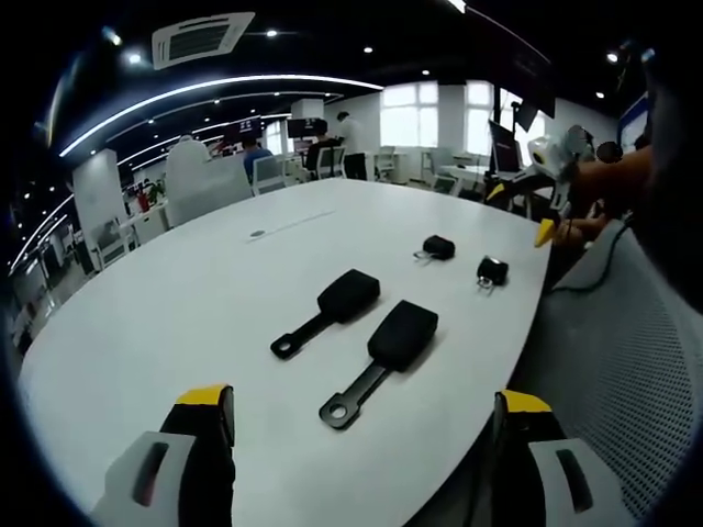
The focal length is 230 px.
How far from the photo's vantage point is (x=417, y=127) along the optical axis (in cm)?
430.6

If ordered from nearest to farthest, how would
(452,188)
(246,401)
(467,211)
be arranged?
1. (246,401)
2. (467,211)
3. (452,188)

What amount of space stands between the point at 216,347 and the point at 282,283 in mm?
147

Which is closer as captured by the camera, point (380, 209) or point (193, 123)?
point (380, 209)

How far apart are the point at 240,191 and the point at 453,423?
1.288m

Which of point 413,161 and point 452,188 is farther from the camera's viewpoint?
point 413,161

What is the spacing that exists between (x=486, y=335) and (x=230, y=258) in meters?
0.487

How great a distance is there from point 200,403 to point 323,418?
0.131m

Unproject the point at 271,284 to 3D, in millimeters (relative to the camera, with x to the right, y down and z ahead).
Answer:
(-144, 9, 352)

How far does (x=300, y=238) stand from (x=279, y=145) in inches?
252.15

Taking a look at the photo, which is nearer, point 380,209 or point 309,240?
point 309,240

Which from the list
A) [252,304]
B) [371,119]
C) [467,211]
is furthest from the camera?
[371,119]

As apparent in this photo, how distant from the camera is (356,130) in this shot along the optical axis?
328.5cm

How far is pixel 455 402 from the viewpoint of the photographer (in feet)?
0.595

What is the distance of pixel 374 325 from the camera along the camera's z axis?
10.78 inches

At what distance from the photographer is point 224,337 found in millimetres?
256

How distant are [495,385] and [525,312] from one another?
143 millimetres

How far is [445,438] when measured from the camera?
0.153 metres

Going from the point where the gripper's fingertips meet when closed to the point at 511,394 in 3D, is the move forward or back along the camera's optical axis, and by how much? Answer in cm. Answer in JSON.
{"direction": "back", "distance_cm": 3.3}

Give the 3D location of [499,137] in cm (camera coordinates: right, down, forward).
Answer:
(56.6, -58.3, 70.5)

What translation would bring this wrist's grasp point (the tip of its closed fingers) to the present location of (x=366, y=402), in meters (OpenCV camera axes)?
(0.000, 0.054, 0.075)

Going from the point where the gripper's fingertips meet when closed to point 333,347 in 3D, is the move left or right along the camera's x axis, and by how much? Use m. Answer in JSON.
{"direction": "left", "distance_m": 0.035}

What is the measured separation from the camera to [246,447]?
0.477ft

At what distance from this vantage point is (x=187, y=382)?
0.632 ft

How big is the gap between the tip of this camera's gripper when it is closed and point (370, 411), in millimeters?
90

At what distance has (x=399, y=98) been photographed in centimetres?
423.8

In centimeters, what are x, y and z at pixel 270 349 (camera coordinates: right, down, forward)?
(-10.2, 7.9, 23.7)
